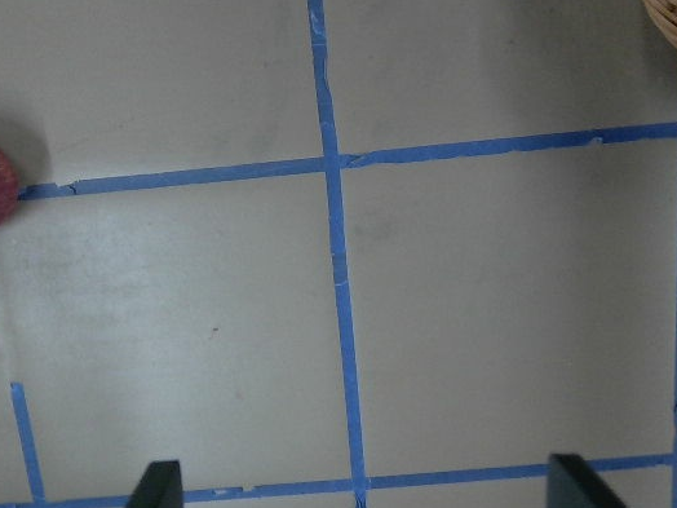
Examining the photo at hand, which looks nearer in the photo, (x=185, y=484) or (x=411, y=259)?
(x=411, y=259)

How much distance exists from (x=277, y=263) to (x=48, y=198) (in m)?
0.163

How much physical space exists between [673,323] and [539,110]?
180mm

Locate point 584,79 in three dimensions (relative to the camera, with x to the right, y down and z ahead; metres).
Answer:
(0.160, -0.114, 0.397)

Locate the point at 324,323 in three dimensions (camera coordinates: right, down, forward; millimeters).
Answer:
(-10, 50, 426)

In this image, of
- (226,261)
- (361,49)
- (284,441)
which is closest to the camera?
(361,49)

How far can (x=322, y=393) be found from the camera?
0.437m

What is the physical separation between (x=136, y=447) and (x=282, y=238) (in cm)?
19.4

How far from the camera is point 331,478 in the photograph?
0.451m

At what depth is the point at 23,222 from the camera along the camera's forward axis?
0.410 m

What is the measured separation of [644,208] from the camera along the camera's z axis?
0.415 m

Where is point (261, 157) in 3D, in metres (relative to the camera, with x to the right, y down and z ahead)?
(-0.052, -0.065, 0.402)

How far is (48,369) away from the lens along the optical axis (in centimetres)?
43.0

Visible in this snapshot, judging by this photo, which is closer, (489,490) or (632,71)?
(632,71)

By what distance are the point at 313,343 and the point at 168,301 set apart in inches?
4.20

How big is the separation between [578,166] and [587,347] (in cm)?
12.8

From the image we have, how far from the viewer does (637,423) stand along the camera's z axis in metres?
0.446

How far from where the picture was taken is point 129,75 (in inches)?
15.38

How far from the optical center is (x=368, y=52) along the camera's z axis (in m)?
0.391

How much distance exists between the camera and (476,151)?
40.5 cm

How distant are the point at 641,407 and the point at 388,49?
1.024 ft

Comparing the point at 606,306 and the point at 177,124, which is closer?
the point at 177,124

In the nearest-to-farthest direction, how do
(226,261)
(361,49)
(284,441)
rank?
(361,49)
(226,261)
(284,441)
